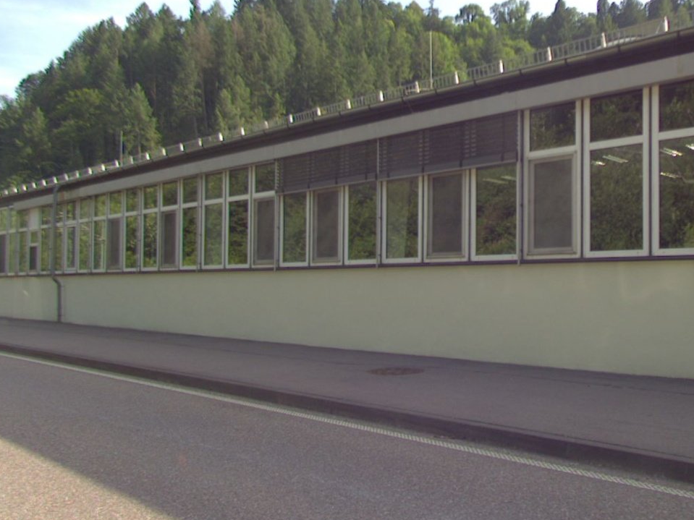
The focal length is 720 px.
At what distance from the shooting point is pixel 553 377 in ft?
29.3

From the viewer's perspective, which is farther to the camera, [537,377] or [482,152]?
[482,152]

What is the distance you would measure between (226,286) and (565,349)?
8.69 meters

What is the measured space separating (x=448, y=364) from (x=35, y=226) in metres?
18.6

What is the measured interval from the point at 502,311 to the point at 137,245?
15.2m

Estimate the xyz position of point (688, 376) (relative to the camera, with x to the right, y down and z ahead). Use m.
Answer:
(4.10, 1.36, 8.18)

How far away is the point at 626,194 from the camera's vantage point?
1195 cm

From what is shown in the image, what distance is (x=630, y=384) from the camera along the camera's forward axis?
807 centimetres

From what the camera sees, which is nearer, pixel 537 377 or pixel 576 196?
pixel 537 377

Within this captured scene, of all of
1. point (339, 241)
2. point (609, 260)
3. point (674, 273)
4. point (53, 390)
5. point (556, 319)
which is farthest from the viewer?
point (339, 241)

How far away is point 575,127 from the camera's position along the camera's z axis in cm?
1099

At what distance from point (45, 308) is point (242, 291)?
11.1 metres

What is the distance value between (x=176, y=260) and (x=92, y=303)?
4933mm

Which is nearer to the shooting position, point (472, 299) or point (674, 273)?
point (674, 273)

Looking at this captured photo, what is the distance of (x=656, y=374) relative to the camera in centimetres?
847

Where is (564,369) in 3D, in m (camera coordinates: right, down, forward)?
(2.97, 1.45, 9.50)

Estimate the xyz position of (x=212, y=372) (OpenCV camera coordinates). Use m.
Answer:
(-1.84, 1.55, 10.58)

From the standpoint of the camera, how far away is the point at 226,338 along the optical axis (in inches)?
634

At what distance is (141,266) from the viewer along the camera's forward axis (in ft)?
63.0

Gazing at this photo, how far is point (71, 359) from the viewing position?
43.7 ft

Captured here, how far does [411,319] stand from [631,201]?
4.39 m

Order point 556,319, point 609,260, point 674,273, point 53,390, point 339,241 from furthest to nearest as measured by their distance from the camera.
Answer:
1. point 339,241
2. point 53,390
3. point 556,319
4. point 609,260
5. point 674,273

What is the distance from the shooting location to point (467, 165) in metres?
10.8
